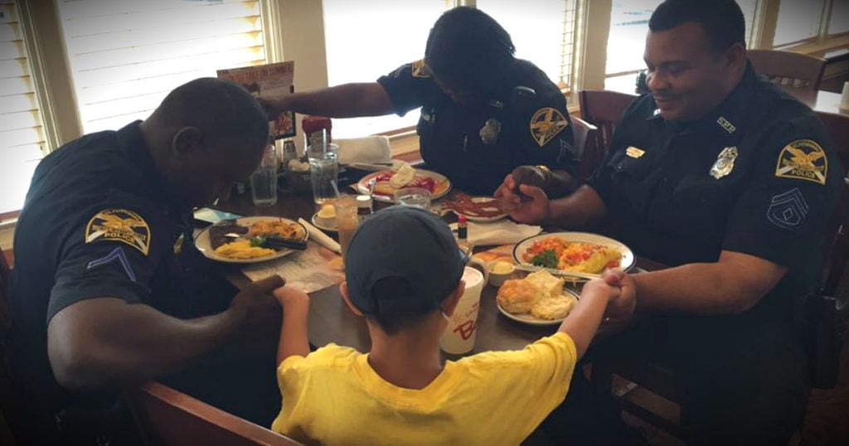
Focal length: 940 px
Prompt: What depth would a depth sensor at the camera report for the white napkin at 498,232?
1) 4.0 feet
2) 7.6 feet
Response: 2) 7.6 feet

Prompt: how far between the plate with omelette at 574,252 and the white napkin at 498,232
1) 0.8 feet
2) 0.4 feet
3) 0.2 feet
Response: 1) 0.8 feet

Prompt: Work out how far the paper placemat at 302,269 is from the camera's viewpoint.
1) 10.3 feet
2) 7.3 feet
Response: 2) 7.3 feet

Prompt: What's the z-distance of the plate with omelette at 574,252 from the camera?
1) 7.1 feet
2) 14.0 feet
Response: 1) 7.1 feet

